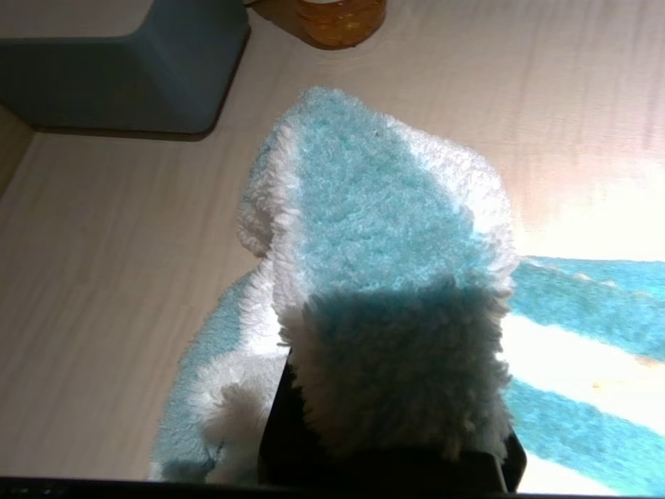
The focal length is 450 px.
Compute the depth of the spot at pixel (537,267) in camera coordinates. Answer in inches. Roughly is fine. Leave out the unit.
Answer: 9
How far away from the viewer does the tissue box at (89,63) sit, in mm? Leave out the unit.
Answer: 256
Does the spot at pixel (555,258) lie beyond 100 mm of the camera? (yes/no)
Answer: Yes.
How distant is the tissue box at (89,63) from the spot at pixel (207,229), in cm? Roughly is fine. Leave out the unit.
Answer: 12
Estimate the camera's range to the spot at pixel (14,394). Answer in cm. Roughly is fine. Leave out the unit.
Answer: 27
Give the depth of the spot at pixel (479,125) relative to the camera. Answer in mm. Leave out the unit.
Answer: 278
